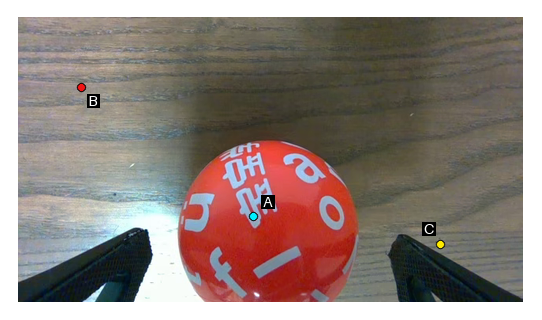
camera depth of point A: 2.7 inches
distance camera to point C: 5.3 inches
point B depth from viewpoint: 4.7 inches
